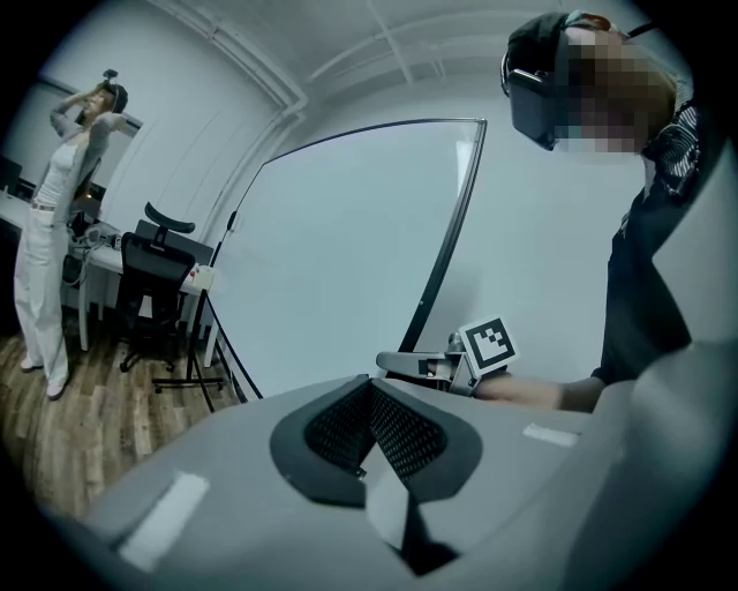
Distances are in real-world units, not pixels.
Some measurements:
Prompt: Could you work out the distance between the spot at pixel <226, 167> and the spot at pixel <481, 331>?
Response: 2.800 metres

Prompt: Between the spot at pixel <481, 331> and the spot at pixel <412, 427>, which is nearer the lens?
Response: the spot at pixel <412, 427>

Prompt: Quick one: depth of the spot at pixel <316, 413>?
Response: 0.066 metres

